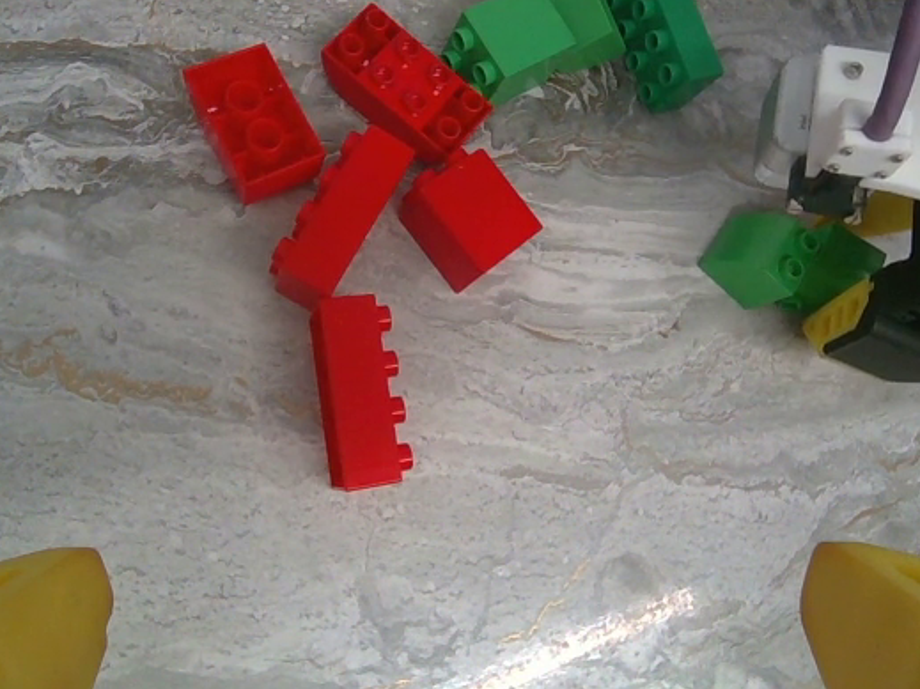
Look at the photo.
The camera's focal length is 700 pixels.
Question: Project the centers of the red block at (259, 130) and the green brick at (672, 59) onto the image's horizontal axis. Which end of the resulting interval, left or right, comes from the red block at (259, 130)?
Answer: left

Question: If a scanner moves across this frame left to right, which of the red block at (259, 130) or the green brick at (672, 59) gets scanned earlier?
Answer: the red block

